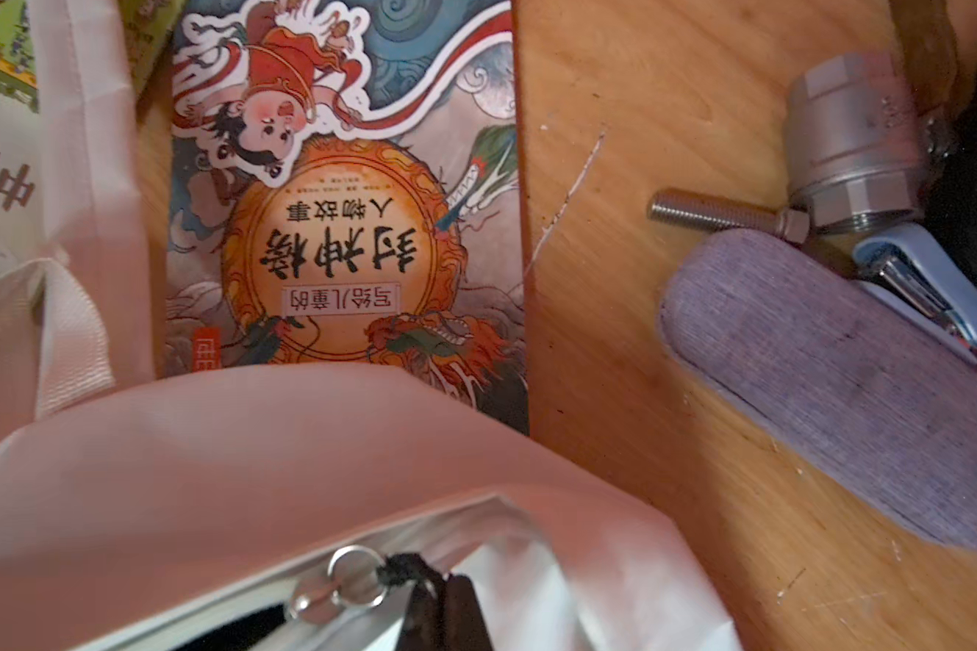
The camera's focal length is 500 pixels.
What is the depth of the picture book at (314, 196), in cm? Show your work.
Real span ≈ 17.0 cm
Opposite edges: (170, 201), (518, 190)
Span in the image = √((518 − 170)² + (201 − 190)²) = 348 px
Distance = focal length × real span / span in the image = 500 × 17.0 / 348 = 24.4 cm
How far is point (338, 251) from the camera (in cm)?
23.9
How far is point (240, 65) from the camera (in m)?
0.250
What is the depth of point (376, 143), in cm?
24.3
